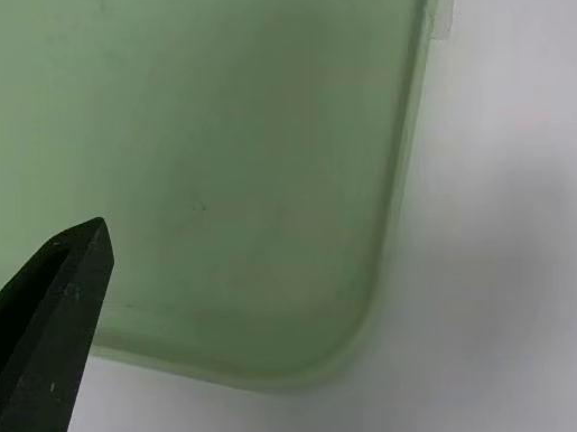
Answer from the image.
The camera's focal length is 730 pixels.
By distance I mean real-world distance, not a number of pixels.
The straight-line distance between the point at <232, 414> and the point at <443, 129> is 107mm.
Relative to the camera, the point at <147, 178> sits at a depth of 235mm.
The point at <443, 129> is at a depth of 222mm.
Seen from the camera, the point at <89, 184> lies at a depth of 239mm.
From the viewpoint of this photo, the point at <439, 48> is 228mm away.
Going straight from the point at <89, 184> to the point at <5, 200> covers 29mm.
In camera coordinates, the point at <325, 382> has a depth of 213mm.
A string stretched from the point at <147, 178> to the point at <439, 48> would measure 100mm.
